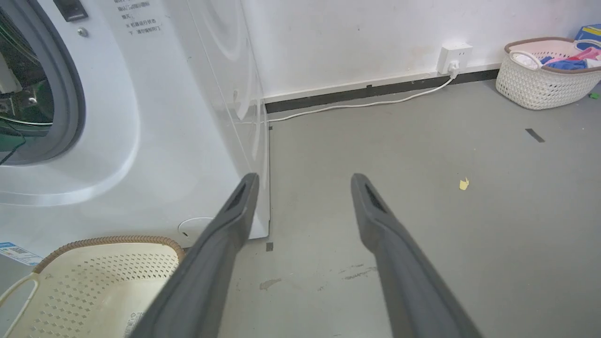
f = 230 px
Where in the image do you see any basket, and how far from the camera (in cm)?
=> [94, 281], 45.8 cm
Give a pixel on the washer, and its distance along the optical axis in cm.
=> [164, 118], 27.2 cm
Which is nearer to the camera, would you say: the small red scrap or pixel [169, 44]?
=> The camera can't see the small red scrap from here.
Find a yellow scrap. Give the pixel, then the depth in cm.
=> [464, 184], 58.1 cm
